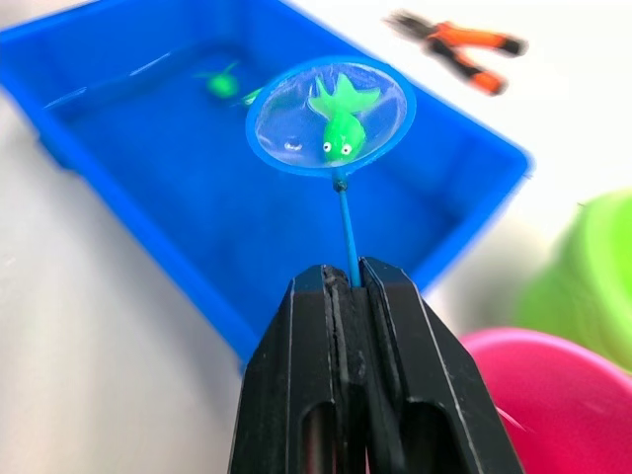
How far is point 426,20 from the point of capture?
44.4 centimetres

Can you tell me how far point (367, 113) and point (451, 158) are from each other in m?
0.096

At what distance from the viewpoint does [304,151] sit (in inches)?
6.95

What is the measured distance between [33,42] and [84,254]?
0.137m

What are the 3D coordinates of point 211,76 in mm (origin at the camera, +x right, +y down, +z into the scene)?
(-89, -136, 332)

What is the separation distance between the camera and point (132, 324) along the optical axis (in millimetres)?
235

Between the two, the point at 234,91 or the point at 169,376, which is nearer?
the point at 169,376

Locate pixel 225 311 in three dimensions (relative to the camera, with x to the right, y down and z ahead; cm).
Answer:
(-3.7, 3.2, 16.1)

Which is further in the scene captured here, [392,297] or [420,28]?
[420,28]

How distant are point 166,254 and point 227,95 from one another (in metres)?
0.192

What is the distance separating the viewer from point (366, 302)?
0.075 metres

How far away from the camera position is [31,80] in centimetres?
25.3

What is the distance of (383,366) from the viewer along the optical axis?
0.062 metres

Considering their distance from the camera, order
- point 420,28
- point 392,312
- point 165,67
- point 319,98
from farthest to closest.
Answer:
point 420,28, point 165,67, point 319,98, point 392,312

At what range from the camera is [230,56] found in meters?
0.341

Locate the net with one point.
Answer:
[331,117]

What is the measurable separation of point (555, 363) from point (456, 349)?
11.3 cm

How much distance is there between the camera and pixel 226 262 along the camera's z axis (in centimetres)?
24.1
